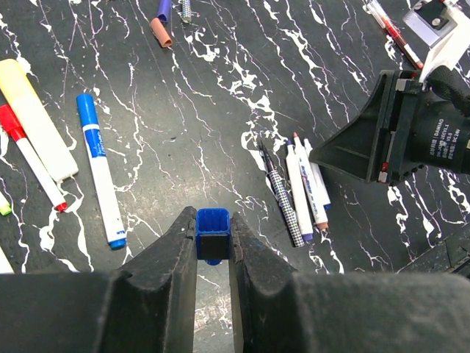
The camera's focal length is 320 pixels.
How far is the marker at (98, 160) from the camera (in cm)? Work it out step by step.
Actual size: about 14.4 cm
Edges: (82, 94), (119, 247)
Size in the image = sqrt((119 - 82)^2 + (247 - 94)^2) = 157 px
Distance from the camera = focal length * actual size / size in the image = 320 * 14.4 / 157 = 29.4 cm
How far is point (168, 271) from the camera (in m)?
0.08
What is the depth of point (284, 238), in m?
0.33
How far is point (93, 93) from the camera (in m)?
0.31
